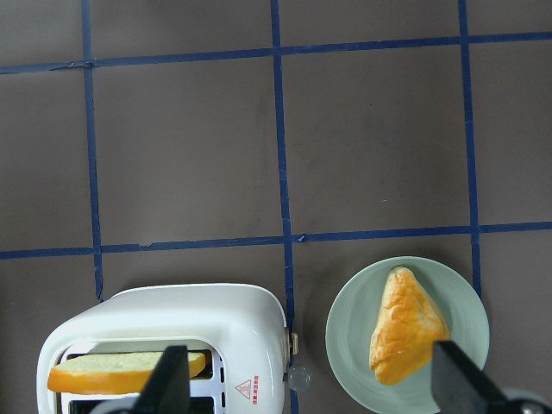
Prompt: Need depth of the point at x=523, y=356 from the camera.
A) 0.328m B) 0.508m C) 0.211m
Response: B

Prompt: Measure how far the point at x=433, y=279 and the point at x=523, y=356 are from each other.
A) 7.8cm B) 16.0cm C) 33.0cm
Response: B

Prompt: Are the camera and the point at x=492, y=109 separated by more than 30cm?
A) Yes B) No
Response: A

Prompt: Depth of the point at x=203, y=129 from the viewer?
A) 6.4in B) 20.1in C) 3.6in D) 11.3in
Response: B

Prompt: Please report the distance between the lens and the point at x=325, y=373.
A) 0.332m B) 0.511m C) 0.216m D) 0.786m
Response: B

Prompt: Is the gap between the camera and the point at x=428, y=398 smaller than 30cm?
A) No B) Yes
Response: A

